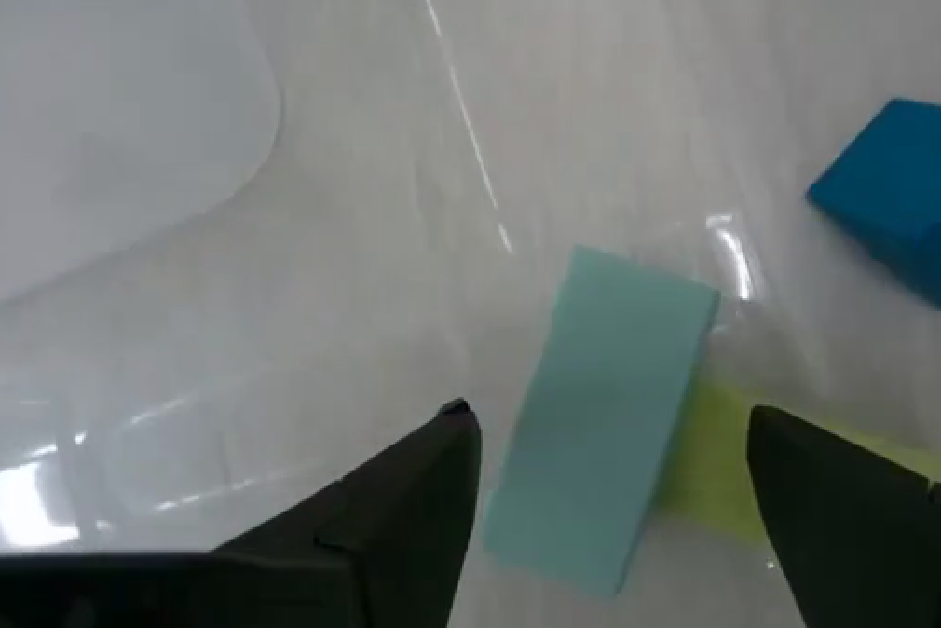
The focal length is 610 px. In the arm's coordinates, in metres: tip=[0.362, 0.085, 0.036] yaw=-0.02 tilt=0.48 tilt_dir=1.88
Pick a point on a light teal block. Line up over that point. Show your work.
Light teal block: at (595, 440)
Spot straight below the gripper: (618, 429)
Error right in the image ≈ -0.004 m
Error up in the image ≈ -0.001 m
Image right, in the arm's axes = (cos(yaw), sin(yaw)) = (cos(-0.02), sin(-0.02)) = (1.000, -0.020)
Image up, in the arm's axes = (-sin(yaw), cos(yaw)) = (0.020, 1.000)
Move = error right · image right + error up · image up = -0.004 · (1.000, -0.020) + (-0.001) · (0.020, 1.000) = (-0.004, -0.001) m
Target = tip + move = (0.362, 0.085) + (-0.004, -0.001) = (0.358, 0.084) m
Distance to move = √((-0.004)² + (-0.001)²) = 0.004 m
Lined up to begin with (within 0.02 m)? 0.004 < 0.02, so yes
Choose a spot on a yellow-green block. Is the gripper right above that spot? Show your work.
Yellow-green block: at (714, 466)
Spot straight below the gripper: (618, 429)
Error right in the image ≈ 0.018 m
Error up in the image ≈ -0.009 m
Image right, in the arm's axes = (cos(yaw), sin(yaw)) = (cos(-0.02), sin(-0.02)) = (1.000, -0.020)
Image up, in the arm's axes = (-sin(yaw), cos(yaw)) = (0.020, 1.000)
Move = error right · image right + error up · image up = 0.018 · (1.000, -0.020) + (-0.009) · (0.020, 1.000) = (0.018, -0.009) m
Target = tip + move = (0.362, 0.085) + (0.018, -0.009) = (0.380, 0.076) m
Distance to move = √(0.018² + (-0.009)²) = 0.02012 m
Lined up (within 0.02 m)? 0.02012 ≥ 0.02, so no
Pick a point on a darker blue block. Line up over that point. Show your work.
Darker blue block: at (927, 192)
Spot straight below the gripper: (618, 429)
Error right in the image ≈ 0.060 m
Error up in the image ≈ 0.046 m
Image right, in the arm's axes = (cos(yaw), sin(yaw)) = (cos(-0.02), sin(-0.02)) = (1.000, -0.020)
Image up, in the arm's axes = (-sin(yaw), cos(yaw)) = (0.020, 1.000)
Move = error right · image right + error up · image up = 0.060 · (1.000, -0.020) + 0.046 · (0.020, 1.000) = (0.061, 0.045) m
Target = tip + move = (0.362, 0.085) + (0.061, 0.045) = (0.423, 0.130) m
Distance to move = √(0.061² + 0.045²) = 0.076 m
Lined up to begin with (within 0.02 m)? 0.076 ≥ 0.02, so no
